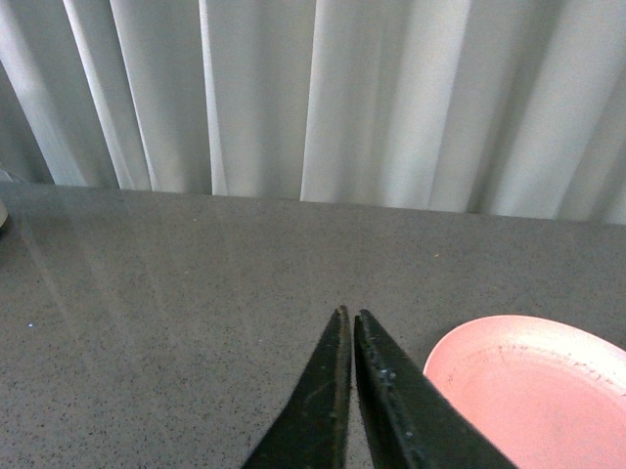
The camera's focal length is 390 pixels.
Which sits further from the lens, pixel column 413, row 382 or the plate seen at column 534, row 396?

Farther: the plate seen at column 534, row 396

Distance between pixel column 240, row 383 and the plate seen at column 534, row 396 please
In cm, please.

~26.7 cm

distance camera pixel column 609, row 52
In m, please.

Depth: 0.461 m.

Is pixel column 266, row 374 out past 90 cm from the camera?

No.

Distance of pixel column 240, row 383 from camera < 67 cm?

Yes.

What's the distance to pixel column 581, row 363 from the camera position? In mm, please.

Somewhere near 371 mm.

